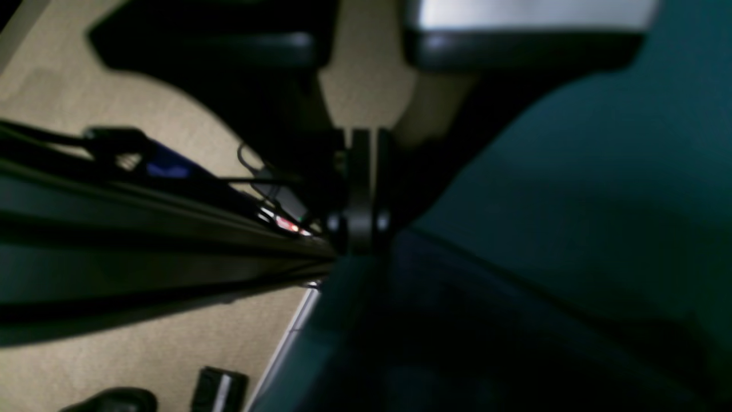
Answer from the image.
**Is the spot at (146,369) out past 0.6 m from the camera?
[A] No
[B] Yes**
B

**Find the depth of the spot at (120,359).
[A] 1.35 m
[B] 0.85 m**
B

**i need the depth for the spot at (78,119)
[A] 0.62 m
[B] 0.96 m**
B

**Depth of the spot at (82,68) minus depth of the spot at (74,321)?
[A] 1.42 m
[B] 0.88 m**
B

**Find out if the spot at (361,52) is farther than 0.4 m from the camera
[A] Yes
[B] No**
A

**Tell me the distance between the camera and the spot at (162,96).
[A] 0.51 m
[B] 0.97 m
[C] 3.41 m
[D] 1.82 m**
B

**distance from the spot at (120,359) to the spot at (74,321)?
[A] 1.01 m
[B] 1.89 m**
A

